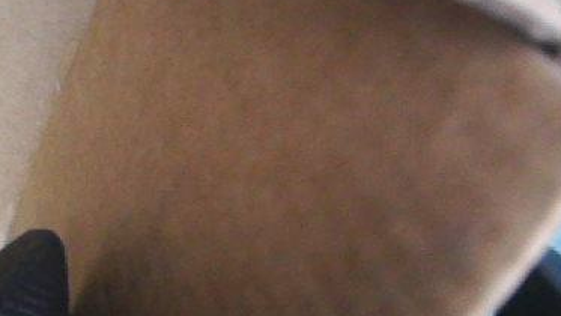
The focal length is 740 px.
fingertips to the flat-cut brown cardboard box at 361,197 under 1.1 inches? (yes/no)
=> No
